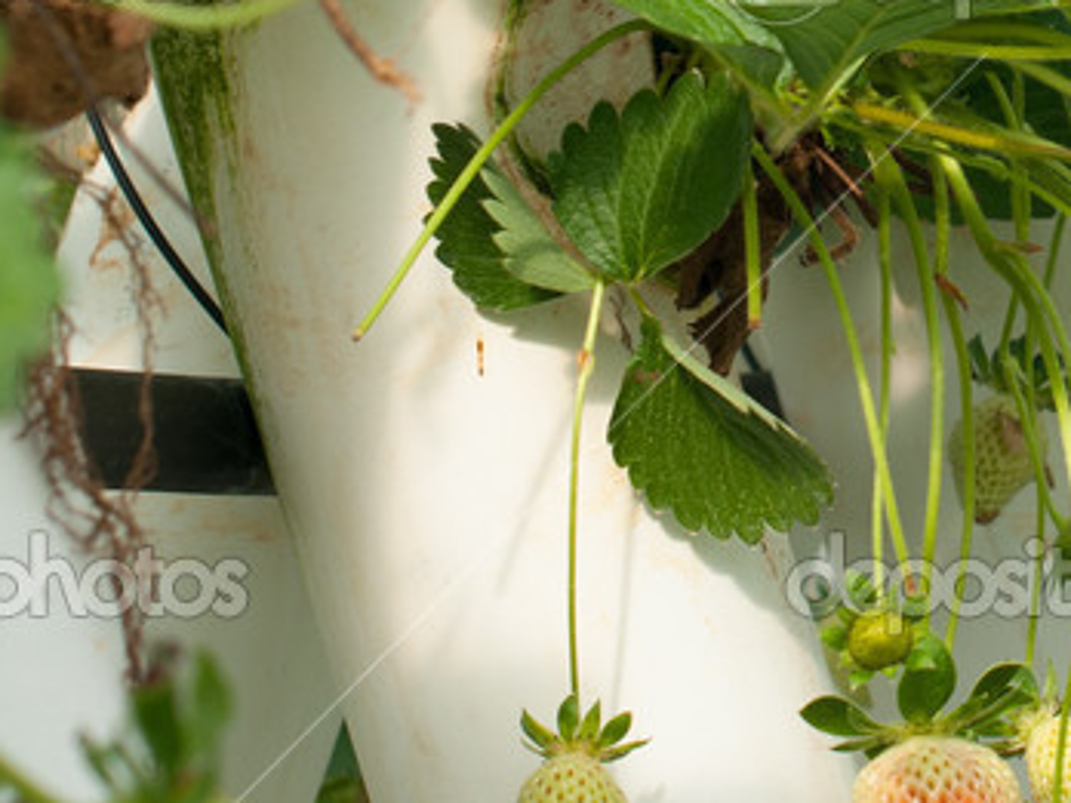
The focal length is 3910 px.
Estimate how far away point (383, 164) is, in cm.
74.0
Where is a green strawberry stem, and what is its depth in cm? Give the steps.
Pixel: (577, 484)
Edges: (573, 699), (601, 275)
Size in the image = √((601 - 573)² + (699 - 275)²) = 425 px
True size ≈ 7.7 cm
Distance from the camera = focal length · true size / size in the image = 3910 · 7.7 / 425 = 70.8 cm
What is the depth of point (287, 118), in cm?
74.2
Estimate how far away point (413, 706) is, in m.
0.729
